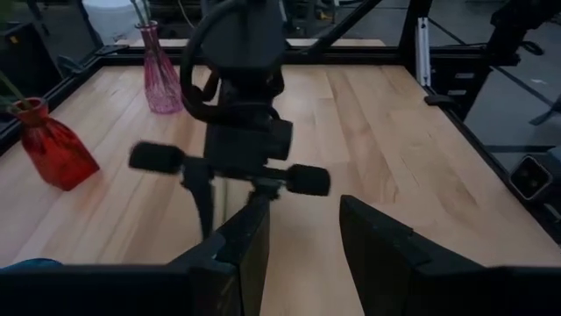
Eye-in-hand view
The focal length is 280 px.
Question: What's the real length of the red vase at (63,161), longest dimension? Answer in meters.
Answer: Probably 0.107m.

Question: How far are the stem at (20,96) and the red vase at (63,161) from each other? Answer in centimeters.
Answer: About 8.6cm apart.

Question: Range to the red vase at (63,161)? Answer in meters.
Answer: It's about 0.361m away.

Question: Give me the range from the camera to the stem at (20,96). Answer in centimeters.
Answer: That's 32.4cm.

